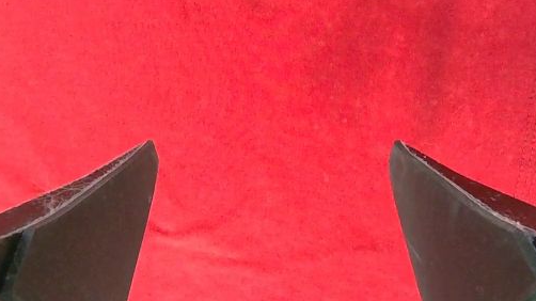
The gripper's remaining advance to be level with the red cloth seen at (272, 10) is 10.1 centimeters.
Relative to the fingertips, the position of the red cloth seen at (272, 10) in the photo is higher.
